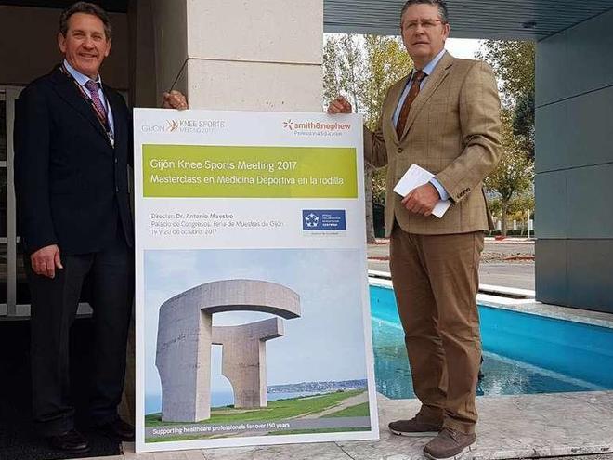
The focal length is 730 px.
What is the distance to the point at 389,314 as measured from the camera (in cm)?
974

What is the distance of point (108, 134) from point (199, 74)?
21.4 inches

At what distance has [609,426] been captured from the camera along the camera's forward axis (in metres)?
3.21

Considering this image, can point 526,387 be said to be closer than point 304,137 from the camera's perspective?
No

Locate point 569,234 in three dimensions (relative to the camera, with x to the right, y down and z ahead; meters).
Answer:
(2.97, 0.05, 8.40)

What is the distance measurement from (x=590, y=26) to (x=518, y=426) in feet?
20.1

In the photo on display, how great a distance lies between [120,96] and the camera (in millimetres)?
3170

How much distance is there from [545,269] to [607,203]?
49.5 inches

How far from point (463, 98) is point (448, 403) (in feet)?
3.88

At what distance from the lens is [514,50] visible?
20557 millimetres

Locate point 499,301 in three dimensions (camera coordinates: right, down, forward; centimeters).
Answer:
(230, 85, 885)

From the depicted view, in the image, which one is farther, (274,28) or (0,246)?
(0,246)

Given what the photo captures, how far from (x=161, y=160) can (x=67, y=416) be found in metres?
1.08

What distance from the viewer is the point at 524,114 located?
21.5 metres

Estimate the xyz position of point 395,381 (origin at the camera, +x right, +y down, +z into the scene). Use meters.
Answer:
(0.63, 1.08, 5.25)

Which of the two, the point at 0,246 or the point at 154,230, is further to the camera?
the point at 0,246

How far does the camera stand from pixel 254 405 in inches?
112

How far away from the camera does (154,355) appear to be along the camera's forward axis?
278cm

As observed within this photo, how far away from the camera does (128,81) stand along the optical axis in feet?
23.6

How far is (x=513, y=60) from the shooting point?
2065 centimetres

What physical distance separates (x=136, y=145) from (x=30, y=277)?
26.8 inches

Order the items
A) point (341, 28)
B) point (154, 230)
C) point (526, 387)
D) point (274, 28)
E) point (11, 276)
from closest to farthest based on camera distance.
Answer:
point (154, 230), point (274, 28), point (526, 387), point (11, 276), point (341, 28)

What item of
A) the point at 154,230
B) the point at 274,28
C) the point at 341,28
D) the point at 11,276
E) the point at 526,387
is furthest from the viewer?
the point at 341,28
